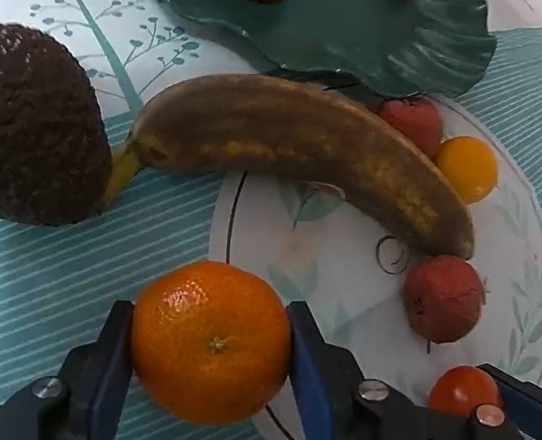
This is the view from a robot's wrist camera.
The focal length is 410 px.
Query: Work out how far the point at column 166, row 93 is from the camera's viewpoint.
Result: Close to 13.2 cm.
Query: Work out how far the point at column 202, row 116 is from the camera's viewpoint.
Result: Close to 13.0 cm.
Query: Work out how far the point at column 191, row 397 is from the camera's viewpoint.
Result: Close to 9.4 cm.
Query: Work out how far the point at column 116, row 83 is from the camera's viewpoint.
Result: Close to 15.6 cm.
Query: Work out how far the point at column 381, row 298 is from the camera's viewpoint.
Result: Close to 16.0 cm.
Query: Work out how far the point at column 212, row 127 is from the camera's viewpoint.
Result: Close to 13.0 cm.
